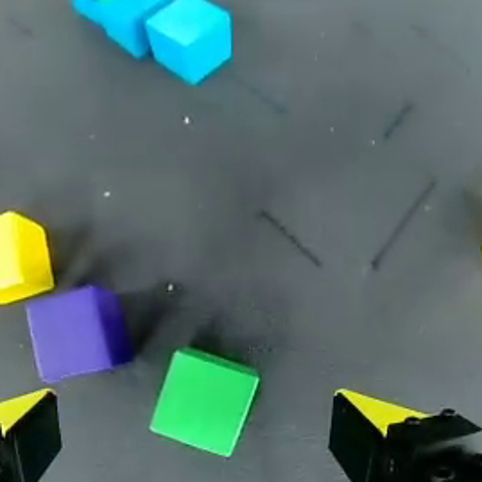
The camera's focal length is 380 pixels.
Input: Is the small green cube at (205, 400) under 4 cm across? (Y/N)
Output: Y
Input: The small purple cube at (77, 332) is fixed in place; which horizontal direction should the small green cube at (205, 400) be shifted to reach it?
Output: left
